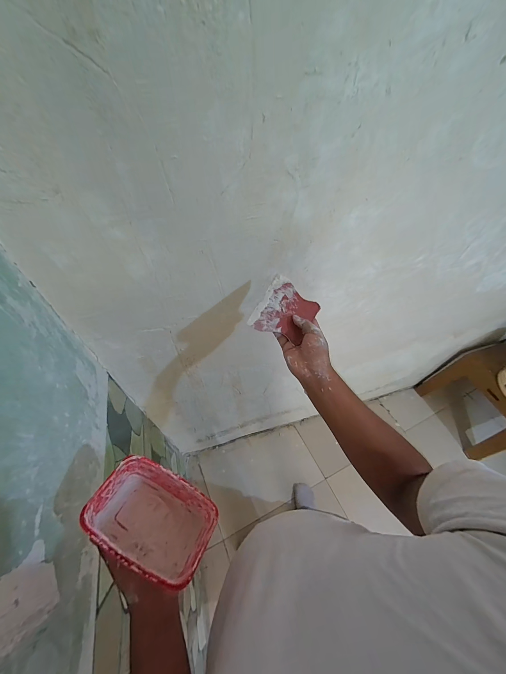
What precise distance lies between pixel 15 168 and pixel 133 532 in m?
0.511

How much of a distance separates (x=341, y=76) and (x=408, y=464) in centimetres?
53.8

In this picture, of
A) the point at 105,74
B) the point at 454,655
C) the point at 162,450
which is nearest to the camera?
the point at 454,655

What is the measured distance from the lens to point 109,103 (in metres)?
0.283

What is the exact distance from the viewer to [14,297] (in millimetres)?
366

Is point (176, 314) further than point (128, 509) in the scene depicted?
Yes

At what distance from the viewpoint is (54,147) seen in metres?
0.295

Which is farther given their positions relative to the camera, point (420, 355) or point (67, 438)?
point (420, 355)

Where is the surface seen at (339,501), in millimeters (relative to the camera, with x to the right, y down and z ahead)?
(465, 884, 1334)

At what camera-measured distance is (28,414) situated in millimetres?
343

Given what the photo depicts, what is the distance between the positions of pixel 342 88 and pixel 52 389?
61.5 centimetres

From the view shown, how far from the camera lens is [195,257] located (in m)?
0.464

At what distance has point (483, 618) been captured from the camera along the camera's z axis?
0.497 ft

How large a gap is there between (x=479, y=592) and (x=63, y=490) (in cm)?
49.6

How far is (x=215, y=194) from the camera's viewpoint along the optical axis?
0.391m

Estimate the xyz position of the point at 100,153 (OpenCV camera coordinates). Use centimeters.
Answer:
(-19.1, -22.9, 31.1)

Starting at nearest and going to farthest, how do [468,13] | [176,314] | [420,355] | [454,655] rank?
[454,655] < [468,13] < [176,314] < [420,355]

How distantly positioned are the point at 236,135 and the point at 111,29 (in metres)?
0.152

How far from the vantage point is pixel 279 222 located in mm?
461

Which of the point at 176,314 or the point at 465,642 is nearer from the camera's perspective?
the point at 465,642

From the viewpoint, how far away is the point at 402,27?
29.9cm

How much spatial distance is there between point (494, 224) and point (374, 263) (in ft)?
1.116

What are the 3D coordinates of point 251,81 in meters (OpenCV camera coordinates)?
(-0.002, -0.308, 0.299)
